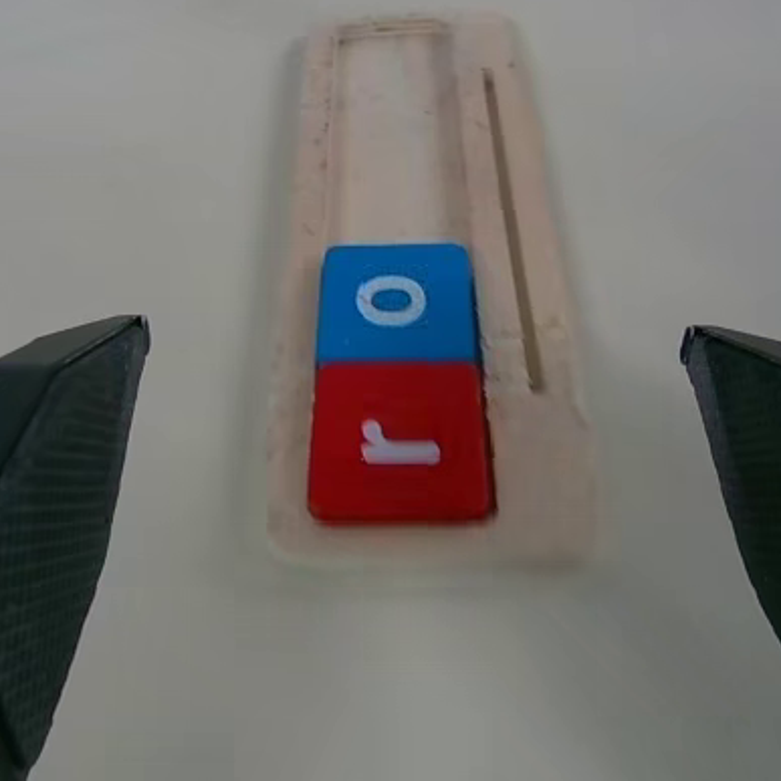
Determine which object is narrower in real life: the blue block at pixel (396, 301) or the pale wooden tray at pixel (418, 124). blue block
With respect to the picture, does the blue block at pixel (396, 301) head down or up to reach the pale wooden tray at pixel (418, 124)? up
